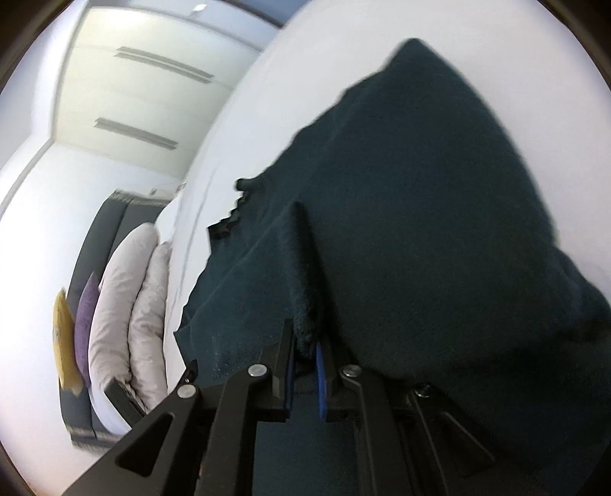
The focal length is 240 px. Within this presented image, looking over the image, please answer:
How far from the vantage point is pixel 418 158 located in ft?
0.311

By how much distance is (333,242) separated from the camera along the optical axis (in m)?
0.130

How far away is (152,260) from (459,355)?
1.128 m

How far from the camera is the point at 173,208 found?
1.417 m

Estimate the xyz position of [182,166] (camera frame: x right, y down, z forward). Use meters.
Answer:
(-1.498, -1.187, 2.355)

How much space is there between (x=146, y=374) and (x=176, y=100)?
8.002 feet

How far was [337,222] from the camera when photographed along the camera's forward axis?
0.130 meters

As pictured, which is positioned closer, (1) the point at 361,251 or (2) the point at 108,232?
(1) the point at 361,251

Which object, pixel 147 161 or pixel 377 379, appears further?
pixel 147 161

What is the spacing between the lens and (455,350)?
0.239 ft

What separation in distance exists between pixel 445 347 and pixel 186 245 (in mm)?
724

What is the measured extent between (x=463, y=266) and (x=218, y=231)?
32.0 centimetres

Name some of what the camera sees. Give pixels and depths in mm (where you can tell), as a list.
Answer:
- purple cushion (86, 324)
- sweater (420, 228): 91 mm
- dark headboard (102, 237)
- yellow cushion (63, 343)

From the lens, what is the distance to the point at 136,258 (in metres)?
0.823

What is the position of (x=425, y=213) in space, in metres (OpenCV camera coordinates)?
(0.051, -0.022, 0.090)

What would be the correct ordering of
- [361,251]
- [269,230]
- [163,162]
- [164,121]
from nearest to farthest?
1. [361,251]
2. [269,230]
3. [164,121]
4. [163,162]

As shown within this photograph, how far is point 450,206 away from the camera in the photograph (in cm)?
8.2

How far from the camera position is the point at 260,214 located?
22.9 cm
